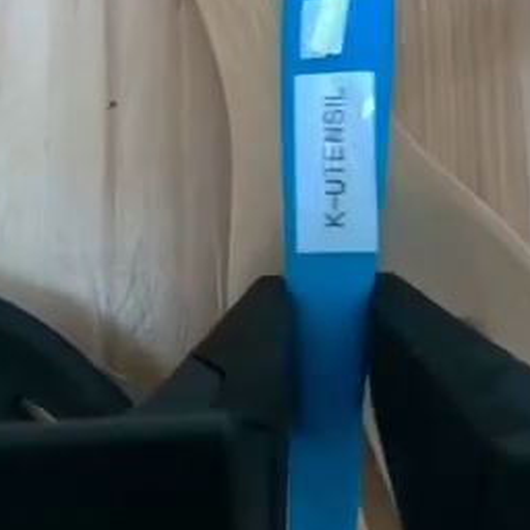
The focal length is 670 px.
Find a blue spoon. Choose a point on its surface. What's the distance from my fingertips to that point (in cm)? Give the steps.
Where the fingertips would meet: pixel (341, 308), depth ≈ 11.0 cm
Blue spoon: pixel (338, 40), depth ≈ 9.6 cm
Forward = object depth − fingertip depth = 9.6 − 11.0 = -1.4 cm
Right of the fingertips ≈ -0.2 cm
Down from the fingertips ≈ -4.1 cm
Total distance = √(forward² + right² + down²) = √((-1.4)² + (-0.2)² + (-4.1)²) = 4.3 cm
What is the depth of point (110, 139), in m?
0.120
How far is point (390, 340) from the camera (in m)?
0.088
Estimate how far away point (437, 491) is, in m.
0.073
